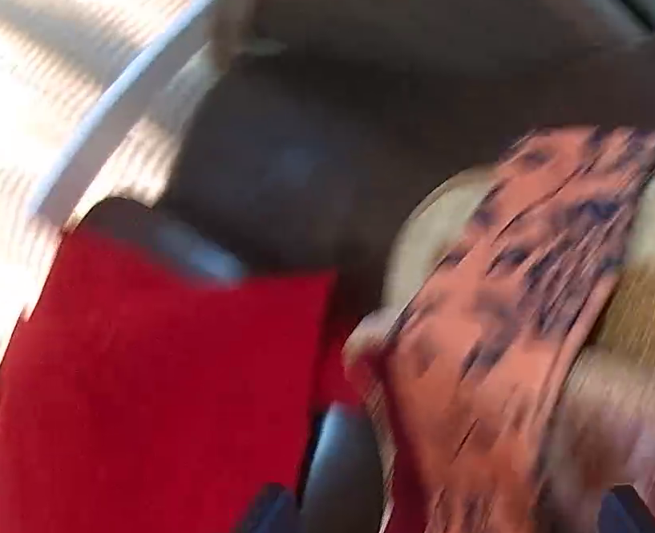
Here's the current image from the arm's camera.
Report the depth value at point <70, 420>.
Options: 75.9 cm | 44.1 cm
44.1 cm
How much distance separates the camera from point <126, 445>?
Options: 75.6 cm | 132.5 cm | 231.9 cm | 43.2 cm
43.2 cm
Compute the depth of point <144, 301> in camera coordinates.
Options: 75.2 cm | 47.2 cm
47.2 cm
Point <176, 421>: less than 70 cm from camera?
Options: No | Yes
Yes
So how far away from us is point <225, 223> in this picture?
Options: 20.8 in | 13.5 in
20.8 in
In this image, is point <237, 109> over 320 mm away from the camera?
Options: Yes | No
Yes
